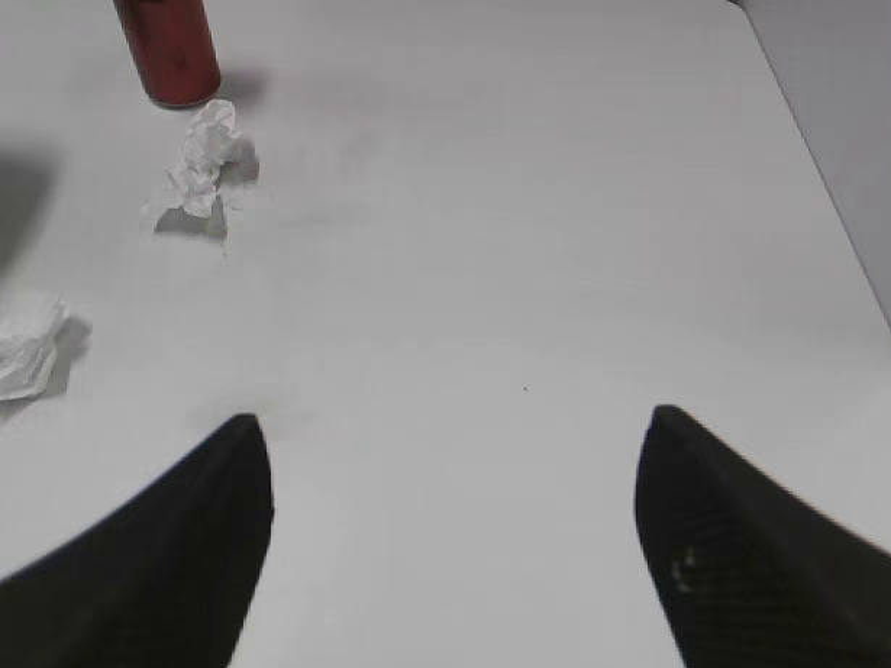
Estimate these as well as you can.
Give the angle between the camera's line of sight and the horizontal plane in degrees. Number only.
54
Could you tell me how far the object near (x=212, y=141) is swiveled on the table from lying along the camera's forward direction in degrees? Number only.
7
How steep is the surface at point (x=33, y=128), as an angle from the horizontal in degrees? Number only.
0
